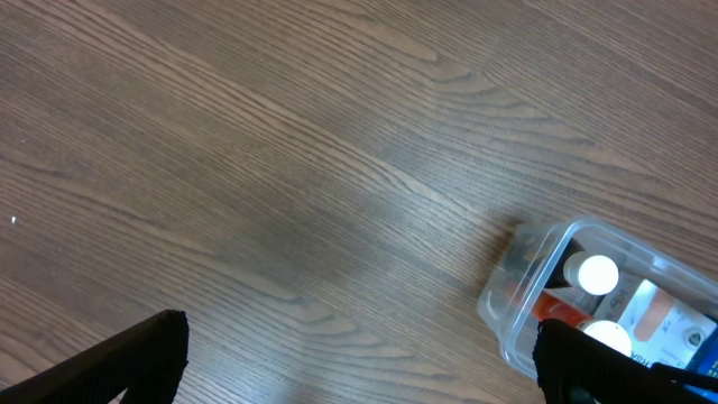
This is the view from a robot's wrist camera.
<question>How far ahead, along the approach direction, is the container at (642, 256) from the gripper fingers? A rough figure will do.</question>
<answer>175 mm</answer>
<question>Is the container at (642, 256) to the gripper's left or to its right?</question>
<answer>right</answer>
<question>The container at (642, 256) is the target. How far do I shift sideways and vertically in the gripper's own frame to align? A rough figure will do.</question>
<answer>right by 230 mm; down by 96 mm</answer>
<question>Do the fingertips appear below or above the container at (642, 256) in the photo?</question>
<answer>below</answer>
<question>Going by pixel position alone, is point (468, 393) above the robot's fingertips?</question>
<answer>no</answer>
